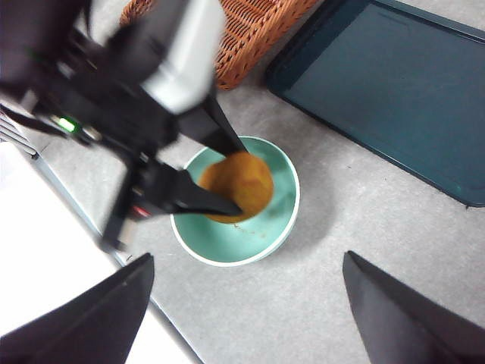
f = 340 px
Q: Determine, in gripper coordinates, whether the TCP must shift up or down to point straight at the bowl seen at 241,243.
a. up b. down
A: b
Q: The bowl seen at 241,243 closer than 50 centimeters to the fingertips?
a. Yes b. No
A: a
